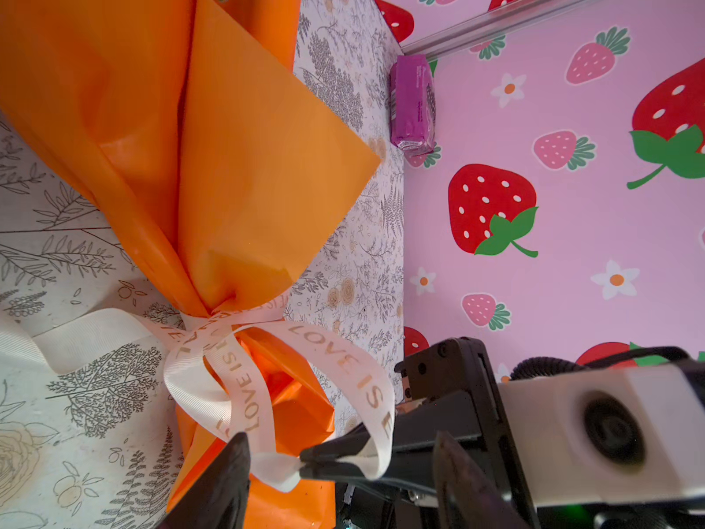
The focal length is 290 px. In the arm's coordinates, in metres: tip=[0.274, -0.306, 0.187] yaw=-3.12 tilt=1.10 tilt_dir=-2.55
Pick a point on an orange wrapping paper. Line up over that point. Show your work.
Orange wrapping paper: pixel (157, 103)
Where the gripper would land: (96, 372)
Error right in the image: about -0.004 m
Error up in the image: about 0.136 m
Image right, in the arm's axes = (cos(yaw), sin(yaw)) = (cos(-3.12), sin(-3.12)) = (-1.000, -0.022)
Image up, in the arm's axes = (-sin(yaw), cos(yaw)) = (0.022, -1.000)
Move = error right * image right + error up * image up = -0.004 * (-1.000, -0.022) + 0.136 * (0.022, -1.000) = (0.007, -0.136) m
New position = tip + move = (0.274, -0.306) + (0.007, -0.136) = (0.281, -0.442) m
Length of the move = sqrt(0.007^2 + (-0.136)^2) = 0.136 m
Lined up before the move (within 0.02 m)? 0.136 >= 0.02, so no
